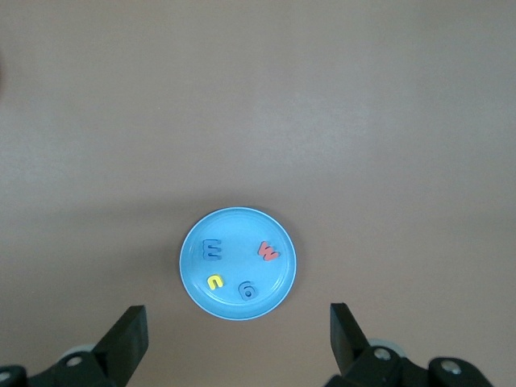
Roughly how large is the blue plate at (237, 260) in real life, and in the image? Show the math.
Actual size ≈ 19.7 cm
Edges: (180, 263), (296, 263)
Size in the image = 296 − 180 = 116 px
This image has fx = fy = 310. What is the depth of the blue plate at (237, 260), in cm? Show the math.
Depth = focal length × actual size ÷ size in the image = 310 × 19.7 ÷ 116 = 52.6 cm
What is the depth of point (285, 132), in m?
0.530
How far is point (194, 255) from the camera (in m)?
0.541
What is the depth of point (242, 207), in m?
0.513
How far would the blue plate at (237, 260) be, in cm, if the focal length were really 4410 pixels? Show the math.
Depth = focal length × actual size ÷ size in the image = 4410 × 19.7 ÷ 116 = 748.9 cm
